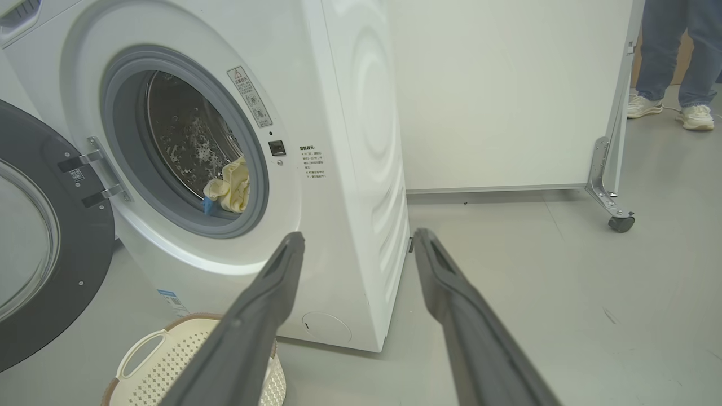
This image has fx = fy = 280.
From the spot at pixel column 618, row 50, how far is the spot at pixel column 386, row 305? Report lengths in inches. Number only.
38.5
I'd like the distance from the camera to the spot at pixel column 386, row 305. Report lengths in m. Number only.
0.606
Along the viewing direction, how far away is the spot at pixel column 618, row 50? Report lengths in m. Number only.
0.764
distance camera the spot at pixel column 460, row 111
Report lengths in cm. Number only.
90.9
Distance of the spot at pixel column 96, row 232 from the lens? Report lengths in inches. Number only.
20.3
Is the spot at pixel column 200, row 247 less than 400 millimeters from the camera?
No.
